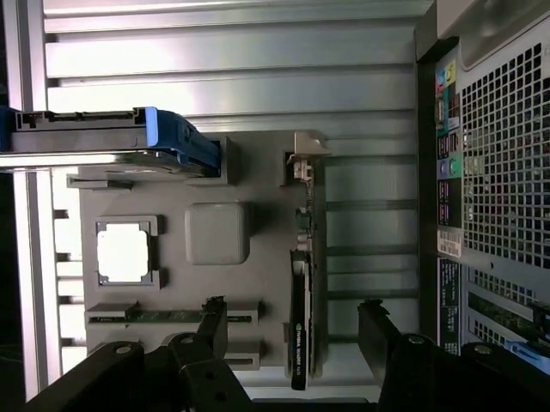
If you removed whichever of the rounded grey block at (216,232) or the boxy drive is further right in the image, which would remain?
=> the boxy drive
Which side of the rounded grey block at (216,232), right or left in the camera view, faces away from the boxy drive?
=> right
Which vertical rule-of-thirds line is the square silver processor nearer to: left or right?
=> left
If I tell someone to run a cable straight from the camera to one object, which needs less cable, the square silver processor or the rounded grey block at (216,232)?
=> the rounded grey block
